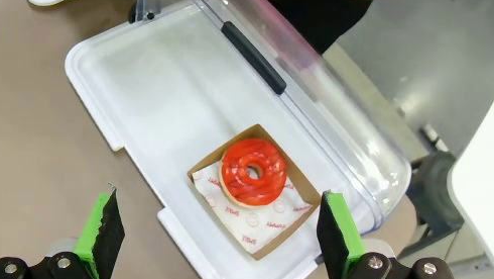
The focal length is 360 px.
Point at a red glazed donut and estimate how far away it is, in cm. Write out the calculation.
Pixel: (257, 155)
Endpoints: (249, 138), (257, 206)
Size in the image = √((257 - 249)² + (206 - 138)²) = 68 px
Real size ≈ 9.1 cm
Distance from the camera = focal length × real size / size in the image = 360 × 9.1 / 68 = 48.2 cm
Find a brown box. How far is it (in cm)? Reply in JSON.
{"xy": [306, 190], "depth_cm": 48.4}
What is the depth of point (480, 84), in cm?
214.3
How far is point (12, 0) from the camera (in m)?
0.580
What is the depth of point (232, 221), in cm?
46.0
